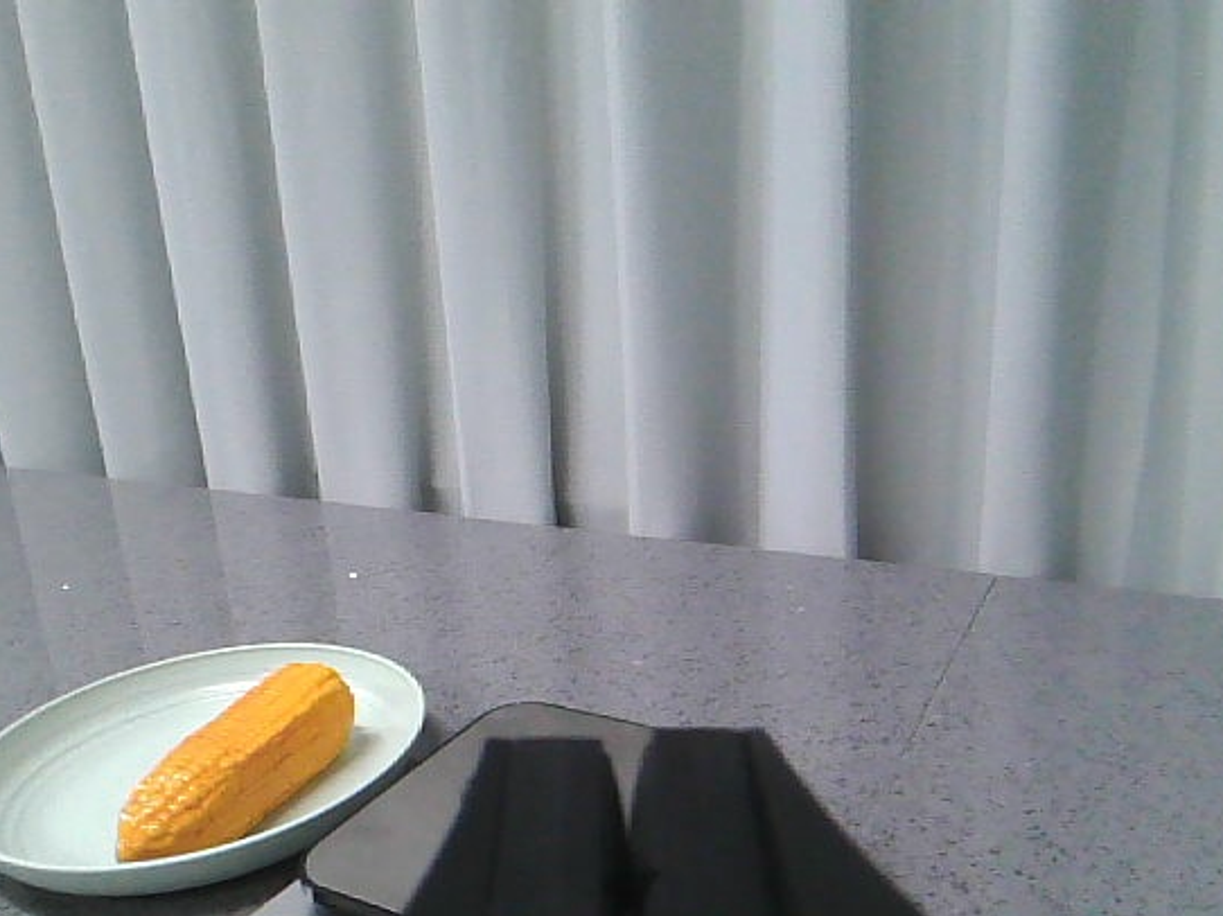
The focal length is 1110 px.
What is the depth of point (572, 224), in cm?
80.6
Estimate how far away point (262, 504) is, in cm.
96.9
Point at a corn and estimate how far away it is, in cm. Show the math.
Position in the image: (233, 772)
Opposite edges: (125, 861), (342, 680)
Span in pixels = √((342 − 125)² + (861 − 680)²) = 283 px
Actual span ≈ 12.4 cm
Distance = focal length × actual span ÷ span in pixels = 1110 × 12.4 ÷ 283 = 48.6 cm
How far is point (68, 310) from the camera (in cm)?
105.0
